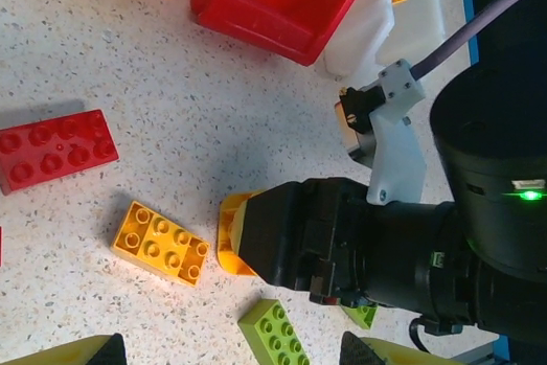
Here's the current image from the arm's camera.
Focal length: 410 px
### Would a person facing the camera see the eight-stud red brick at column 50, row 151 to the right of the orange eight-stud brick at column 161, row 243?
yes

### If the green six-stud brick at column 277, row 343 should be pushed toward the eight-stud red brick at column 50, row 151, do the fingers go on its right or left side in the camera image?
right

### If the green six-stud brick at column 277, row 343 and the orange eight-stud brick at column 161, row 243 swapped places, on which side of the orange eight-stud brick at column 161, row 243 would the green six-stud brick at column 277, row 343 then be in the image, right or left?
left

